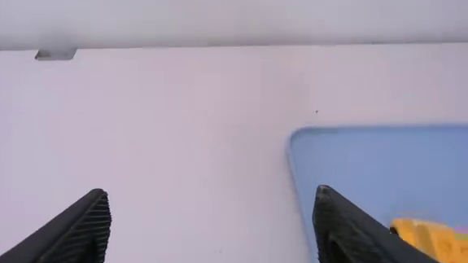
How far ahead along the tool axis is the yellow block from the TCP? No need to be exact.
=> 0.10 metres
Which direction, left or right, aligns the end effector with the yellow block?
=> right
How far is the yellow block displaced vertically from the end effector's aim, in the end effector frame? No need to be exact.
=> down: 0.15 metres
